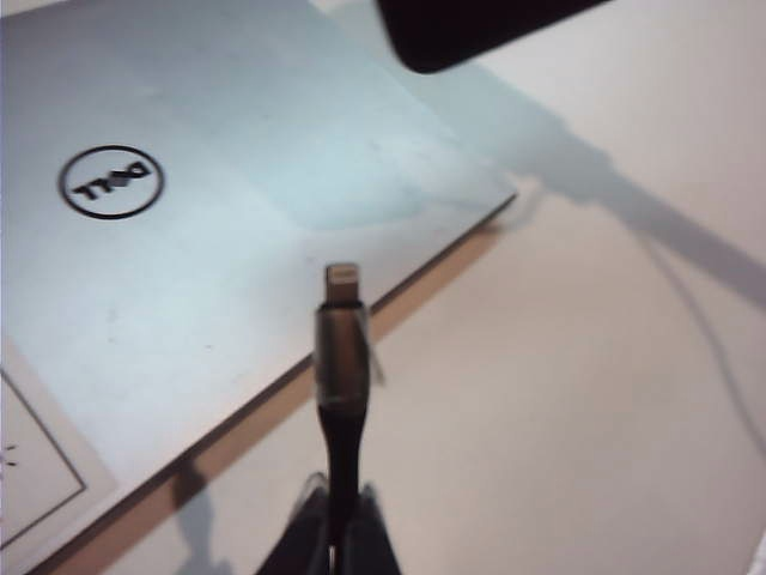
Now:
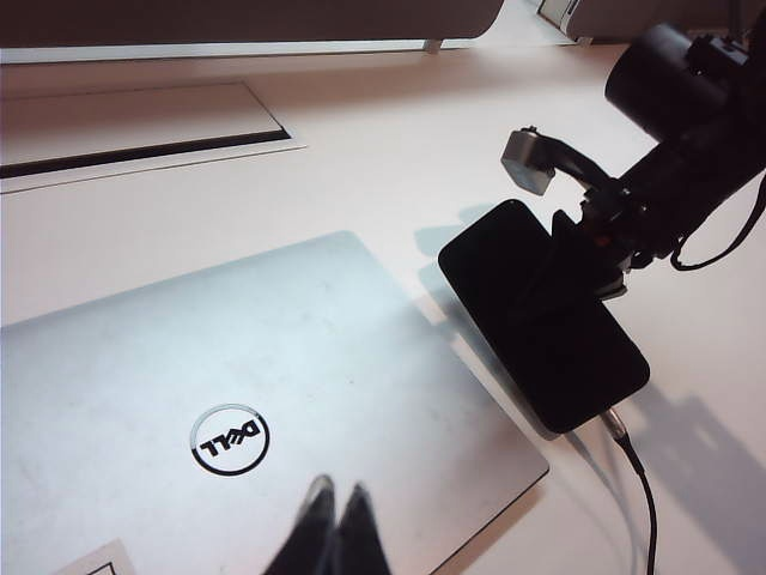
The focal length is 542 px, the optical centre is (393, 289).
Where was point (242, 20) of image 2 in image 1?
out of view
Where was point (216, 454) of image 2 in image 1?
[94, 198]
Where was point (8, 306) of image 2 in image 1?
out of view
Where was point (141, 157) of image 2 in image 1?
out of view
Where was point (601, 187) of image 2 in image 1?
moved
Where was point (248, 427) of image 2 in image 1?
[134, 168]
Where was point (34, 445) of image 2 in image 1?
out of view
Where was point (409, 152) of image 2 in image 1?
out of view
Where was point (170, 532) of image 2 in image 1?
[42, 278]
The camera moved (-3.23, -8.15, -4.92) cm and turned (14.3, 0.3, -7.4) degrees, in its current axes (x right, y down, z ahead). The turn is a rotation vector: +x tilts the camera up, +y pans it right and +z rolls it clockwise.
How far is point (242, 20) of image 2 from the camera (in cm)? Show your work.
Same point in image 1: out of view, so can't triangulate
Estimated depth ≈ 54.8 cm
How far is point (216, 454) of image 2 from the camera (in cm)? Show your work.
Same point in image 1: (94, 198)
Lens distortion: small
Without the rotation = (94, 198) rotated by (-14.3, -0.3, 7.4) degrees = (101, 296)
Disparity in y = 296 − 454 = -158 px
Pixels from centre = 296 − 289 = 7 px
Depth = (focal length × move down − pixels from centre × move ahead) / disparity = (542 × (-8.15) − 7 × (-4.92)) / (-158) = (-4417.3 − (-34.44)) / (-158) = -4382.86 / (-158) = 27.7 cm
